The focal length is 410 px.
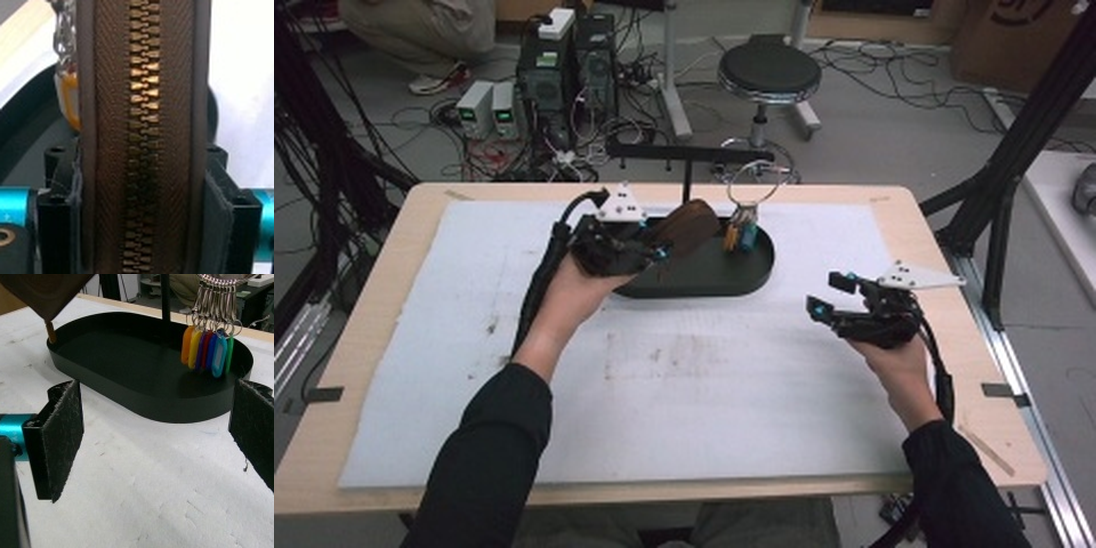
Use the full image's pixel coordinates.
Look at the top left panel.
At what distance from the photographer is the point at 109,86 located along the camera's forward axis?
0.280 ft

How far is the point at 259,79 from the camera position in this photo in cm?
34.2

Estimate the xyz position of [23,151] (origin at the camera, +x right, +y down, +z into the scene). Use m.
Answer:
(-0.087, 0.011, 0.309)

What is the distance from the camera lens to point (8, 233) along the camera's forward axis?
0.228 ft

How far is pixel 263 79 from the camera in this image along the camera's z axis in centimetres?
34.2

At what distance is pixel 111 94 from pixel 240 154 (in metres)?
0.221

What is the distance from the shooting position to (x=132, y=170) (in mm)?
89

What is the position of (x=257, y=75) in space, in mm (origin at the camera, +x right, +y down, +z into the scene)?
(95, -49, 346)

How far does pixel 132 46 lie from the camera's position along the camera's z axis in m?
0.083

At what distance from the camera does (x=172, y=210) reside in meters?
0.091

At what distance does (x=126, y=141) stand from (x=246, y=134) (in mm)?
231

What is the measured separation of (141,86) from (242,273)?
0.041 meters

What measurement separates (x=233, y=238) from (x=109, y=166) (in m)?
0.029

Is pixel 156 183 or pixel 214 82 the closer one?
pixel 156 183

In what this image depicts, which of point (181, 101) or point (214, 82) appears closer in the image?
point (181, 101)

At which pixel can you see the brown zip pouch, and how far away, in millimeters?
(139, 120), 87 millimeters

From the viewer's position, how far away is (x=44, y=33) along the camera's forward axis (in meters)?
0.420

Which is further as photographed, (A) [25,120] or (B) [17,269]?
(A) [25,120]
